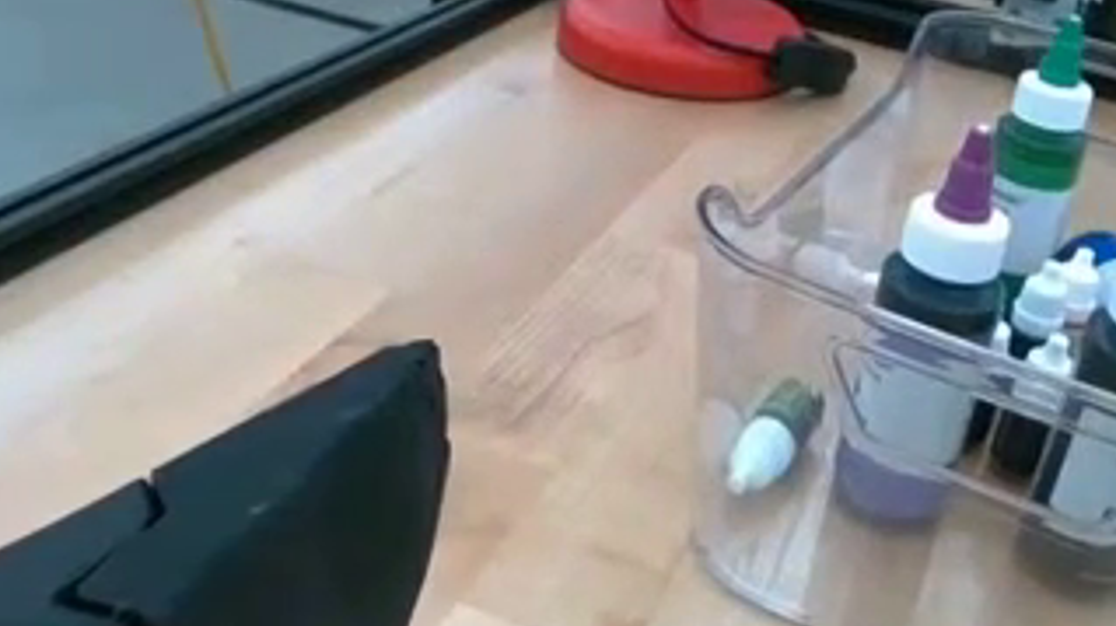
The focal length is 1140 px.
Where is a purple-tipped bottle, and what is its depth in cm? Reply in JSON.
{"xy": [935, 278], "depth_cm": 29.3}
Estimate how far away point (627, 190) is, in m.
0.50
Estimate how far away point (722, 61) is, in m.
0.60
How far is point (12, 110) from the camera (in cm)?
206.6
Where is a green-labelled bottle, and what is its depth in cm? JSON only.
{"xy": [1044, 124], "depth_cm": 39.9}
